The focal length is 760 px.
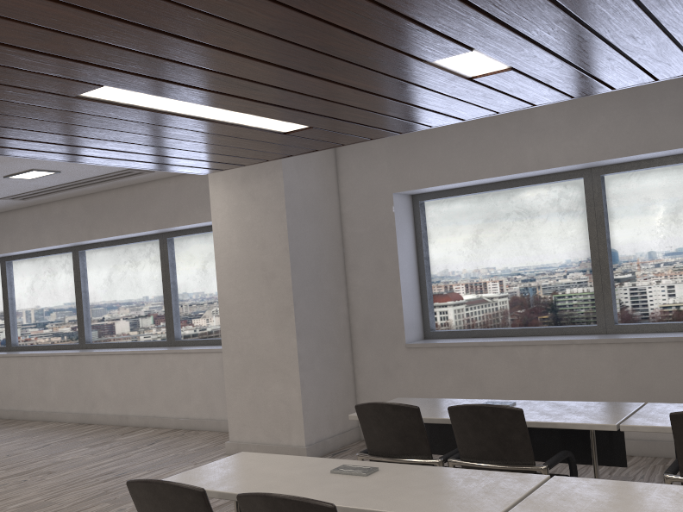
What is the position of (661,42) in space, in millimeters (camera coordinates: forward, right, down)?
(3313, 1375, -918)

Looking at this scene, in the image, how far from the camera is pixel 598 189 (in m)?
6.52

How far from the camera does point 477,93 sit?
396 centimetres

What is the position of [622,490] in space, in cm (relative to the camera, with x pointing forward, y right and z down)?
(256, 94, 79)

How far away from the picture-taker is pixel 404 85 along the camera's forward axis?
3668 mm

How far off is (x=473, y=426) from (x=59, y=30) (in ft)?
8.01

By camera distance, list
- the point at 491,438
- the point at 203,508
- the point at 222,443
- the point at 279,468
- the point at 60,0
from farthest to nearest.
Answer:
1. the point at 222,443
2. the point at 491,438
3. the point at 279,468
4. the point at 203,508
5. the point at 60,0

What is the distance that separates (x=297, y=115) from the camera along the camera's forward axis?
13.5ft

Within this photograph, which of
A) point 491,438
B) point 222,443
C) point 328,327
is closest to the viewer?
point 491,438

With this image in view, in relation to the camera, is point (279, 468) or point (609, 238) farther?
point (609, 238)

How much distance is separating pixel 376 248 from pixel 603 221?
6.78 feet

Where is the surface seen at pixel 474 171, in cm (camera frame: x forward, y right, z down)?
(675, 117, -75)

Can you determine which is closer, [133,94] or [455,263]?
[133,94]

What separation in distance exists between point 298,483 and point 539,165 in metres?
4.22

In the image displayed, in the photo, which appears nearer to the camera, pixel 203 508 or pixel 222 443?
pixel 203 508

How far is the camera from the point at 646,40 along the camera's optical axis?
3250 mm

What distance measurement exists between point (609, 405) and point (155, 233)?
21.8 feet

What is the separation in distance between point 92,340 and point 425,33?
339 inches

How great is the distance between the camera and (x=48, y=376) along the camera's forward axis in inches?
404

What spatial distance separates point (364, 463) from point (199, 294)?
6292mm

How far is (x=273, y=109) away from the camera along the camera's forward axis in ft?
12.8

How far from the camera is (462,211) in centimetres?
728

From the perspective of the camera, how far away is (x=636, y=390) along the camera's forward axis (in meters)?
6.03
